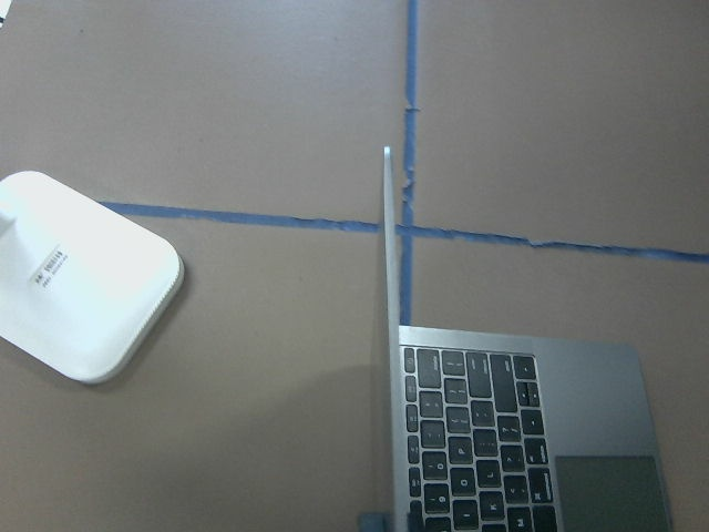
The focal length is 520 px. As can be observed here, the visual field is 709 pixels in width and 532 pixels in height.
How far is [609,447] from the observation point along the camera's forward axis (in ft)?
1.223

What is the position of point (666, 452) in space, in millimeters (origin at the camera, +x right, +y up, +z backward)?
(229, -135, -377)

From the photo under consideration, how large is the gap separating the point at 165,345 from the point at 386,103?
11.45 inches

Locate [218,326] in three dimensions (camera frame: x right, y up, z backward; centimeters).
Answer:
(-10.6, -4.5, -40.1)

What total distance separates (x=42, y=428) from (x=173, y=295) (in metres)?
0.129

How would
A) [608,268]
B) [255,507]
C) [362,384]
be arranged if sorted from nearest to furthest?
1. [255,507]
2. [362,384]
3. [608,268]

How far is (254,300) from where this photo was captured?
409 mm

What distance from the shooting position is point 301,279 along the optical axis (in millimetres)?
417

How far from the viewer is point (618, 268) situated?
0.431 metres

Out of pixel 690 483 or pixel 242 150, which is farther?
pixel 242 150

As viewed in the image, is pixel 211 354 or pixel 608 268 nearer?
pixel 211 354

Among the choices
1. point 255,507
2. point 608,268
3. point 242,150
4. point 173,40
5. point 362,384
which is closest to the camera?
point 255,507

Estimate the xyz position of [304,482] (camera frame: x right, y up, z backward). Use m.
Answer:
(-0.036, -0.150, -0.361)

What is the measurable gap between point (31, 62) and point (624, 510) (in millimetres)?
627

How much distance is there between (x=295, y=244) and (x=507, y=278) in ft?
0.583

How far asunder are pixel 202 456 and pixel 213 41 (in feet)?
1.259

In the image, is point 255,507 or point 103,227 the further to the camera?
point 103,227

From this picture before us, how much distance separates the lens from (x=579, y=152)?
0.474 metres

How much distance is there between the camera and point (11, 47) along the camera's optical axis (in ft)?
1.614

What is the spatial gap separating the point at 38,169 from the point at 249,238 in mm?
197

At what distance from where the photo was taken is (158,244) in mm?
407

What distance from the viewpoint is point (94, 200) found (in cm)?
43.6

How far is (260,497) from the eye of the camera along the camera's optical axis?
35.7cm
